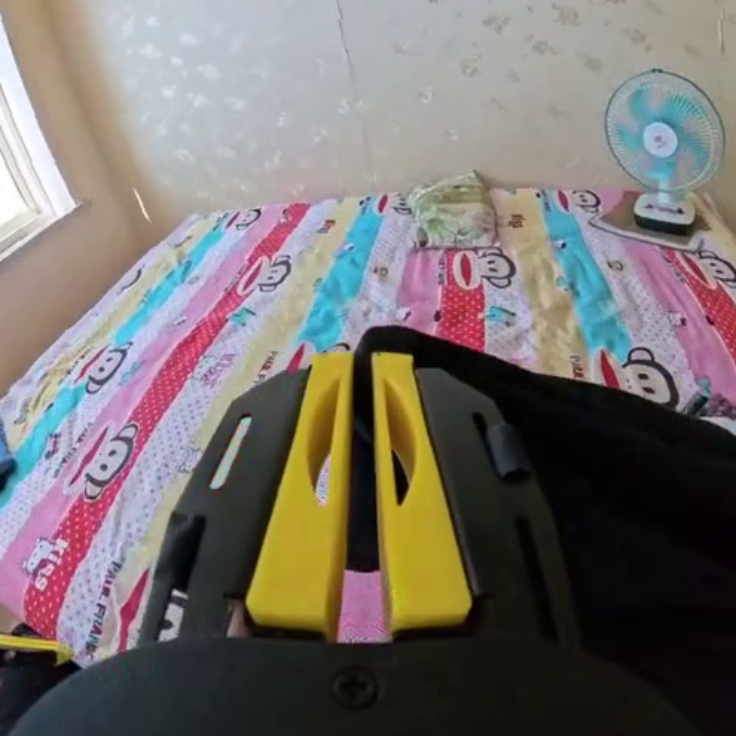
Query: Between pixel 494,252 and pixel 140,143, which is nearer the lens?
Result: Pixel 494,252
Query: How far apart, point to point, are pixel 647,205 and pixel 494,252 (mm)?
Result: 548 mm
Query: How far is pixel 252,314 away from pixel 585,286 (mm)?
Result: 844 mm
Query: Judging by depth only, is pixel 253,67 nearer to the viewer than pixel 647,205? True or false?
Result: False
Query: How much farther than pixel 585,286 is pixel 252,314 from the camera (mm)?
Result: 155 mm
Query: Check: pixel 131,396 nearer than 1500 mm to camera? True or false?
Result: True
